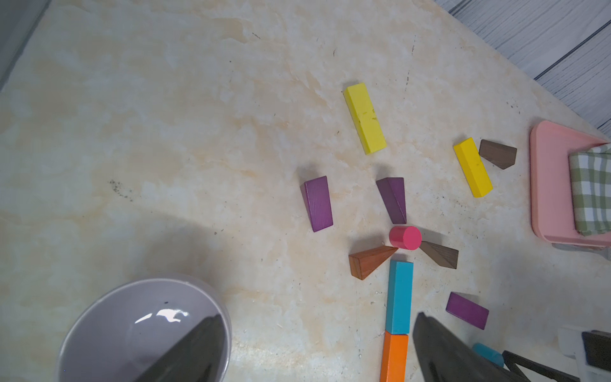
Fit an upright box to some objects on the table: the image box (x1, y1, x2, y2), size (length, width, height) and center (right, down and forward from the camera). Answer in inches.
purple block: [301, 176, 333, 232]; [2.3, 1.2, 0.9]; [0.6, 0.7, 10.5] in
brown wooden block: [349, 246, 398, 280]; [2.5, 1.0, 1.1]; [3.3, 3.1, 10.8] in
red cylinder block: [389, 226, 422, 250]; [1.3, 1.0, 1.2]; [5.3, 2.4, 11.4] in
purple block: [376, 177, 407, 224]; [2.4, 0.9, 1.1]; [4.7, 0.5, 11.5] in
brown wooden block: [420, 241, 459, 269]; [2.1, 1.0, 1.1]; [7.4, 3.4, 11.8] in

